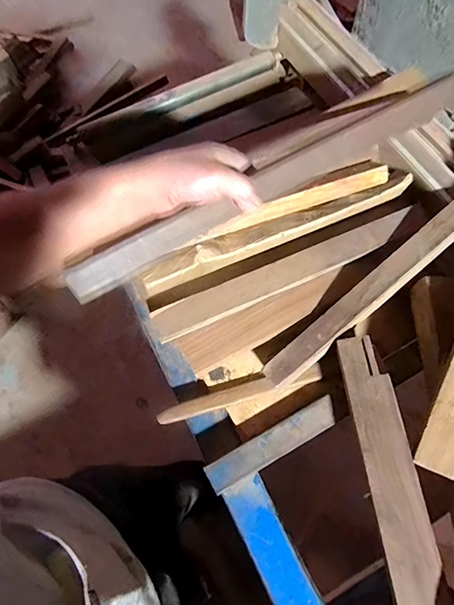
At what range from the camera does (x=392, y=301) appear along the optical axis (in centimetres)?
64.7

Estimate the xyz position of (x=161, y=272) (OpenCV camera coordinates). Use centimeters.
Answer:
(-8.8, -4.0, 49.9)

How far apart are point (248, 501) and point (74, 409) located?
110.7cm

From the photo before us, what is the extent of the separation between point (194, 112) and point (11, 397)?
46.42 inches

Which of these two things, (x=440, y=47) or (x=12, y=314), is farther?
(x=12, y=314)

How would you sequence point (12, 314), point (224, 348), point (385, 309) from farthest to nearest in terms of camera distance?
1. point (12, 314)
2. point (385, 309)
3. point (224, 348)

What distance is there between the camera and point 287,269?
52.5 centimetres

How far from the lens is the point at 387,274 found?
511mm

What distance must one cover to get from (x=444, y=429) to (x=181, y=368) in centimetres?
36.7

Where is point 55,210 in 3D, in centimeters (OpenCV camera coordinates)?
(-15.8, -8.4, 34.4)

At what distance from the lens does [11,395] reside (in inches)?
53.65

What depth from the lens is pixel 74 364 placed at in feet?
4.745

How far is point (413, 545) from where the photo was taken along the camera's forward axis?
0.413 meters

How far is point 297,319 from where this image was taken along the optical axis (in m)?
0.545

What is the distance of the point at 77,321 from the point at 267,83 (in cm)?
105.9

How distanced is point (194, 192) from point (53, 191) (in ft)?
0.417

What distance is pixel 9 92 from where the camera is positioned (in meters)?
1.649

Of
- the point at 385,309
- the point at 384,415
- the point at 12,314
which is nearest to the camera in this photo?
the point at 384,415

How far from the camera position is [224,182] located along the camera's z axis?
35.6cm

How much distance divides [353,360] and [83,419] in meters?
1.236

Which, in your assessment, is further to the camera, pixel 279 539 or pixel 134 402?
pixel 134 402

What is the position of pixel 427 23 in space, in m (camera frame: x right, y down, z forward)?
(0.608, -0.846, 1.136)

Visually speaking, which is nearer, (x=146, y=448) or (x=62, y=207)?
(x=62, y=207)
